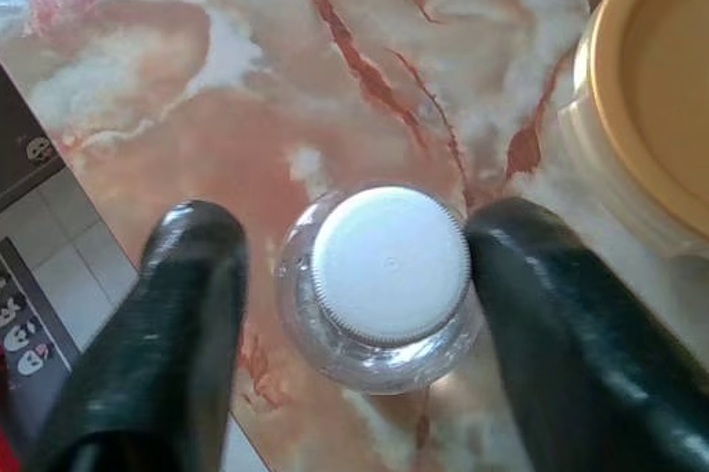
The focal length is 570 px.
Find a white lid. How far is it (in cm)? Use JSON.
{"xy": [390, 249], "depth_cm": 9.5}
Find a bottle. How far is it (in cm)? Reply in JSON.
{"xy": [377, 307], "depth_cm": 9.2}
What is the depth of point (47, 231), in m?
1.044
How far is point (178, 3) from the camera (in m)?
0.277
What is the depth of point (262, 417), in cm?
22.0
